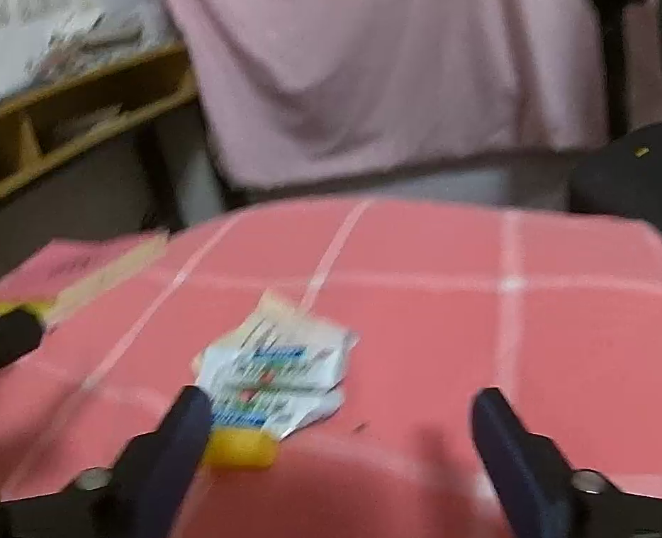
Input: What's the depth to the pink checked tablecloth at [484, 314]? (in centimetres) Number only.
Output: 19.1
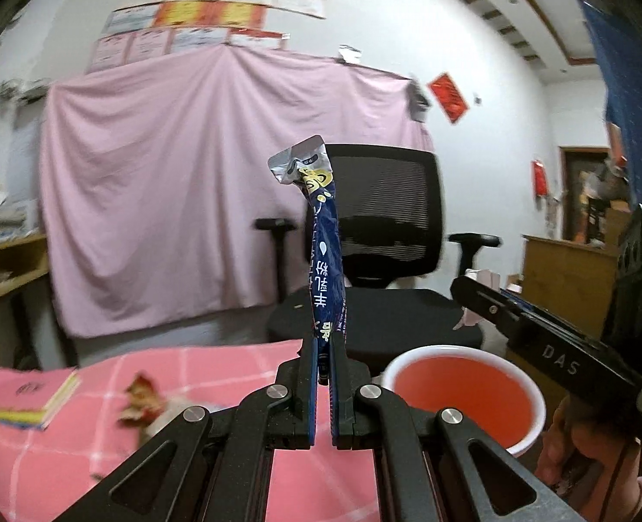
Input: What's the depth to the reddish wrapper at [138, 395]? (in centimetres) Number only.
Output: 20.6
